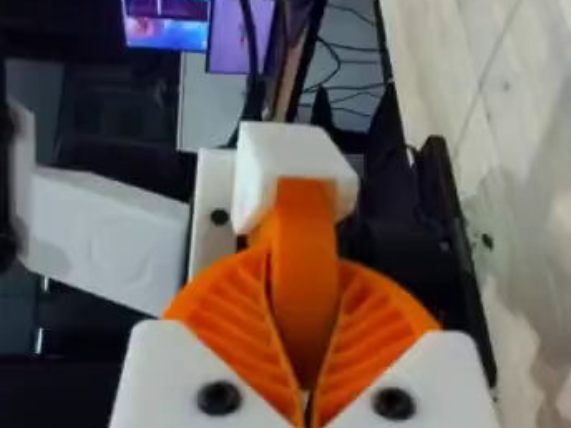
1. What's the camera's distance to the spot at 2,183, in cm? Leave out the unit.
29.0
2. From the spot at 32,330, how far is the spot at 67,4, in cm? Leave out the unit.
190.8
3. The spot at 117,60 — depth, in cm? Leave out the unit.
367.3
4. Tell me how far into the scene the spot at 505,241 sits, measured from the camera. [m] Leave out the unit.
0.382
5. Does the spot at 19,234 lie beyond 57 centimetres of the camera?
No
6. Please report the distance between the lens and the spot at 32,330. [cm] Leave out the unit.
317.6
